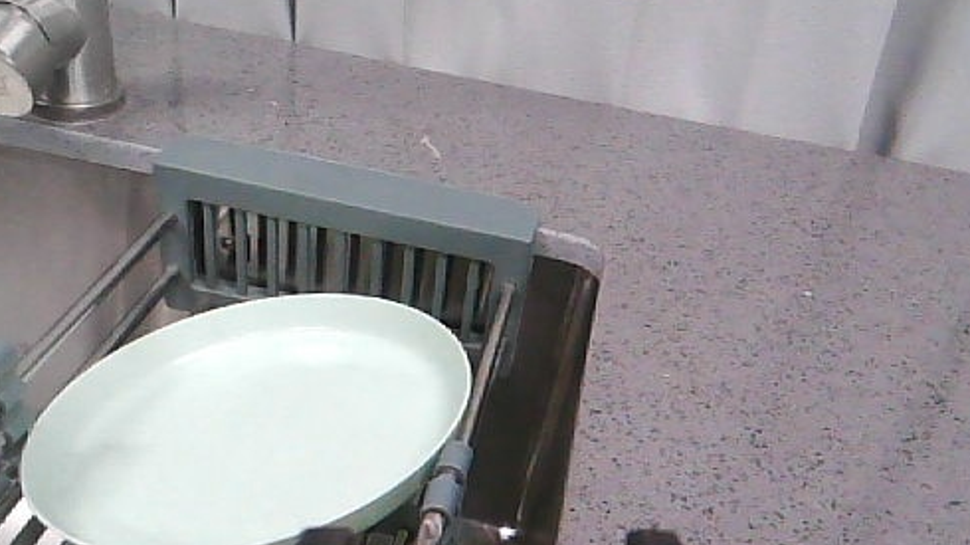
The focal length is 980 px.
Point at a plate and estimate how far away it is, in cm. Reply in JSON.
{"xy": [264, 421], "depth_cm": 43.2}
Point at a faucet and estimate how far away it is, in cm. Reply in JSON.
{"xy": [34, 54], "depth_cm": 46.4}
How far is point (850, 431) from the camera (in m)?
0.387
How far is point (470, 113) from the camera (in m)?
0.594
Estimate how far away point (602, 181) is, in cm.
54.3
